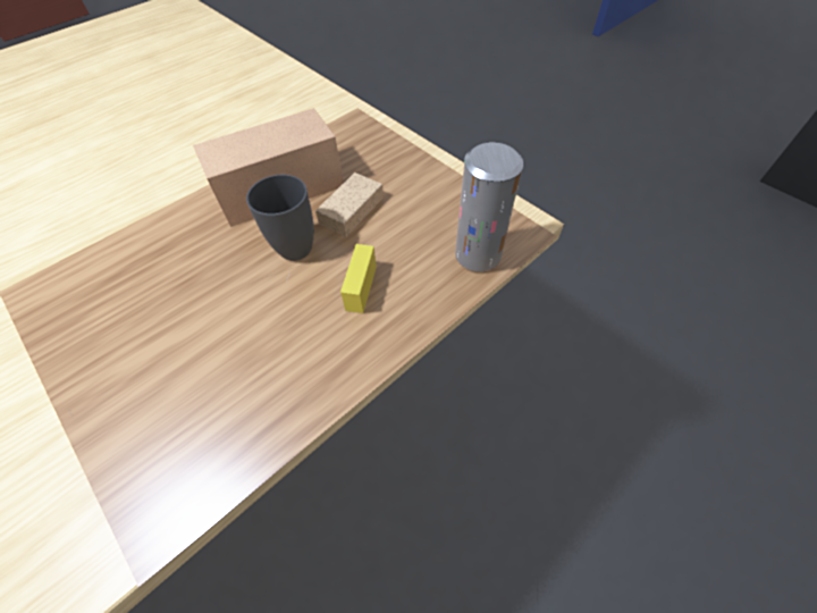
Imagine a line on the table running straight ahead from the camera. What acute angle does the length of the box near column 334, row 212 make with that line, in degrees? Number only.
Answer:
34
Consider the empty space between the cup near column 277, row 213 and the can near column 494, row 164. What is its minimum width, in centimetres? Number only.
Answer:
15.7
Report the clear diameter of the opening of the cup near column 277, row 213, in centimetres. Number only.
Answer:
5.8
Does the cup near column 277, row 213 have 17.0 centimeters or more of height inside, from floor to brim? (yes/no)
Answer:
No
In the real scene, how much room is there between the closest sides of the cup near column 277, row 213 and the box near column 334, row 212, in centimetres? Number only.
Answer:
1.9
